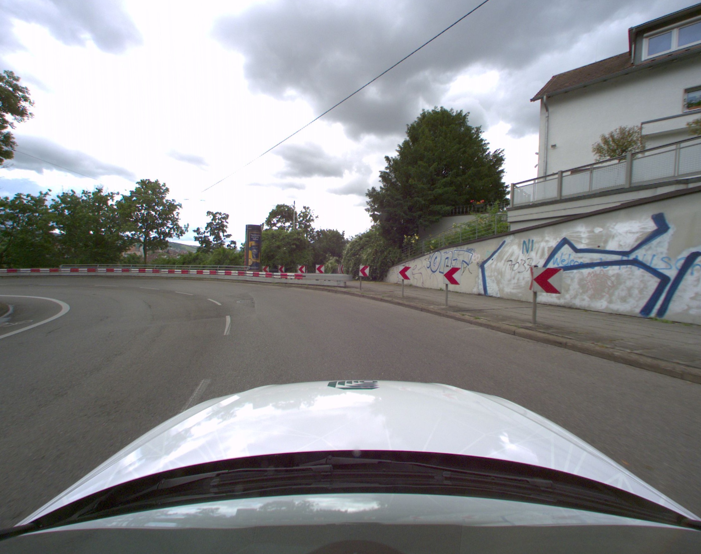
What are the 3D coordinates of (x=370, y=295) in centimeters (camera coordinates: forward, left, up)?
(1258, -81, -75)

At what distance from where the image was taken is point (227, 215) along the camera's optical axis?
4029cm

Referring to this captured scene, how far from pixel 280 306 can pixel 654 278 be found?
35.2ft

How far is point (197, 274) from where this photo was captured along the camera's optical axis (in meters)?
28.3

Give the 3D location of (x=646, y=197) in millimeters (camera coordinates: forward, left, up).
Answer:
(8006, -7792, 2062)

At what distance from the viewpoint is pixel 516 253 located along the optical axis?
11.1 m

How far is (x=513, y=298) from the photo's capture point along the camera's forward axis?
1109 centimetres

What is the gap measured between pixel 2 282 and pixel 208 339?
113 ft

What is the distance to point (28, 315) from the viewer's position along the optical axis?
12.4 metres

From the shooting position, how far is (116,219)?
125 feet

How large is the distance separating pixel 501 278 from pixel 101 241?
150 feet

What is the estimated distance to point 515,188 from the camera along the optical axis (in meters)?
12.1

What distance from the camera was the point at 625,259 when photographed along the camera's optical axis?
791 cm

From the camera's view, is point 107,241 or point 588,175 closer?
point 588,175

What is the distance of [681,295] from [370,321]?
6.98 m

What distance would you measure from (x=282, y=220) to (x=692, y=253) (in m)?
42.0

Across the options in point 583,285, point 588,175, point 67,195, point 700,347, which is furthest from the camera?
point 67,195

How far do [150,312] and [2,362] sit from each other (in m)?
5.71

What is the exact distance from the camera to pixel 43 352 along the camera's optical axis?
20.5ft

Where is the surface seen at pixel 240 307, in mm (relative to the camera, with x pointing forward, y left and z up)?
(11611, 4167, -1131)

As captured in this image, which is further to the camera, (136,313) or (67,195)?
(67,195)

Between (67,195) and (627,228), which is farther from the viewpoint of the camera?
(67,195)

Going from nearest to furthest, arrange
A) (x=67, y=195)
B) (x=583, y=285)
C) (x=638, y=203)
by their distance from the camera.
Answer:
(x=638, y=203)
(x=583, y=285)
(x=67, y=195)
